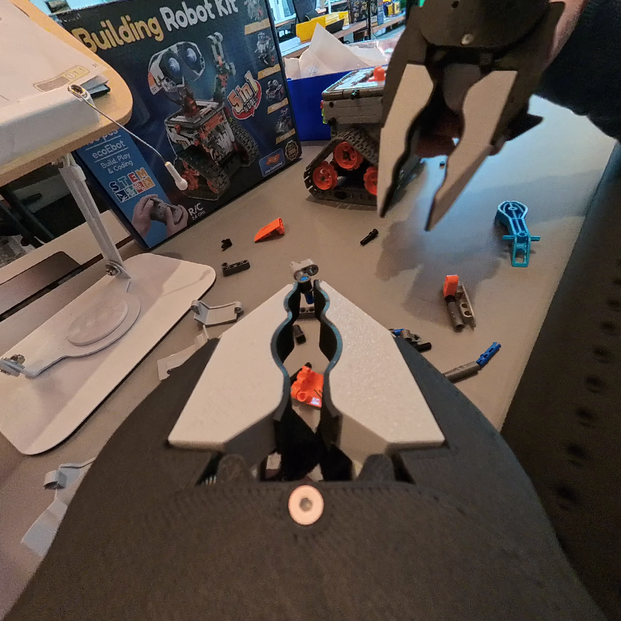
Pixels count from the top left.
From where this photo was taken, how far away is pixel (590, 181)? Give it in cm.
Estimated at 30.6 cm.

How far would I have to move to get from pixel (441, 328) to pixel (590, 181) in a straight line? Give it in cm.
They're about 27.0 cm apart.

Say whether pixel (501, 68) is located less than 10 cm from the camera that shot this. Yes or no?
No.

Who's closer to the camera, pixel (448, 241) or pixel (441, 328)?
It's pixel (441, 328).

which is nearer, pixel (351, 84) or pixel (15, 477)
Pretty sure it's pixel (15, 477).

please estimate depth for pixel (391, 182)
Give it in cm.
That's 21.8 cm.

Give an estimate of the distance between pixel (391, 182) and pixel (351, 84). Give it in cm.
Approximately 19.1 cm.

